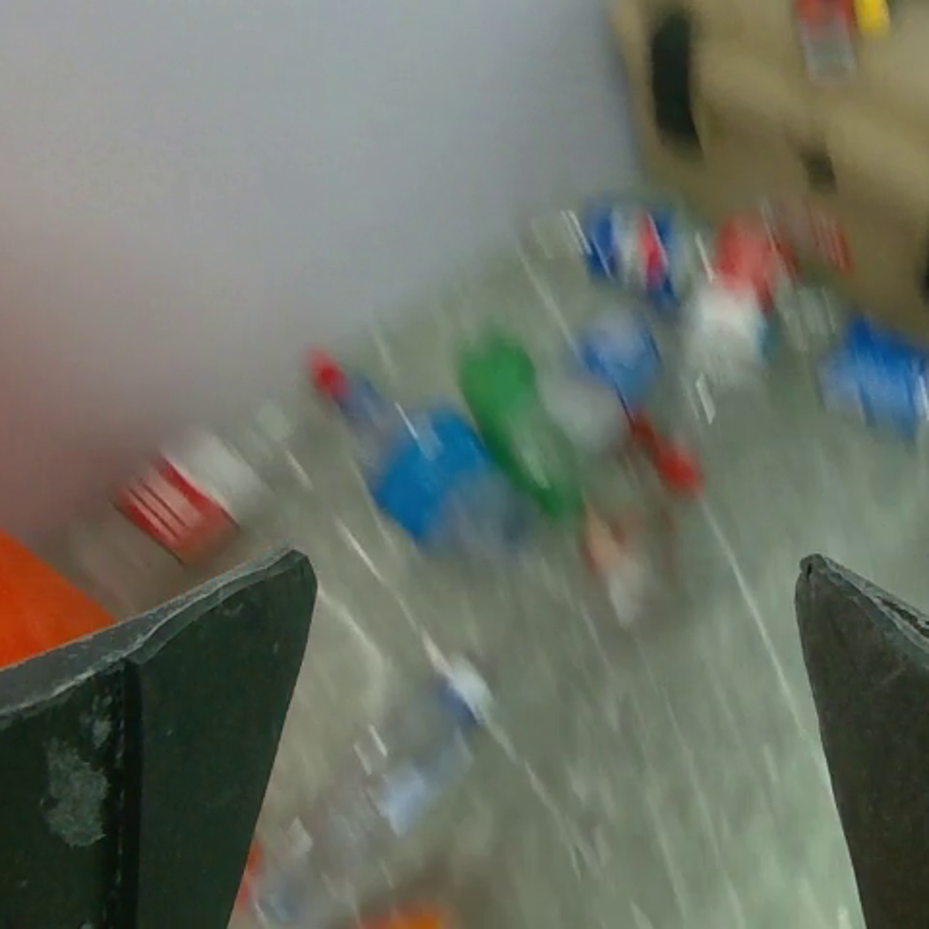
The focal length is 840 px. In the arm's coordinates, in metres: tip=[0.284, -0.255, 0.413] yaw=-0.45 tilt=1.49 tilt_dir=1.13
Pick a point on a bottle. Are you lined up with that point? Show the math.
Bottle: pixel (312, 881)
Where the gripper would land if lowered straight down: (629, 891)
Error right in the image ≈ -0.185 m
Error up in the image ≈ 0.003 m
Image right, in the arm's axes = (cos(yaw), sin(yaw)) = (cos(-0.45), sin(-0.45)) = (0.900, -0.435)
Image up, in the arm's axes = (-sin(yaw), cos(yaw)) = (0.435, 0.900)
Move = error right * image right + error up * image up = -0.185 * (0.900, -0.435) + 0.003 * (0.435, 0.900) = (-0.165, 0.083) m
New position = tip + move = (0.284, -0.255) + (-0.165, 0.083) = (0.119, -0.172) m
Distance to move = sqrt((-0.165)^2 + 0.083^2) = 0.185 m
Lined up (within 0.02 m)? 0.185 >= 0.02, so no
